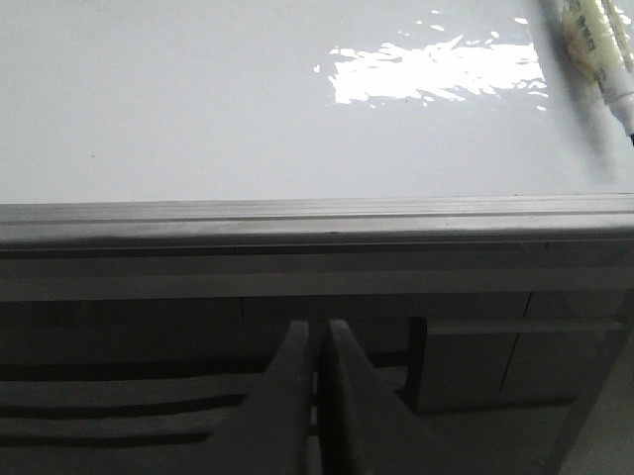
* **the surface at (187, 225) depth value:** 238 mm
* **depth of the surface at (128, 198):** 246 mm
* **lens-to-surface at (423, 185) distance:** 246 mm
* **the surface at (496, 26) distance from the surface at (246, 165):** 151 mm
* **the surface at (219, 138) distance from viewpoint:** 251 mm
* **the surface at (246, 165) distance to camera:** 249 mm
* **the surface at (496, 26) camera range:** 260 mm
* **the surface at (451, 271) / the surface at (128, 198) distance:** 173 mm
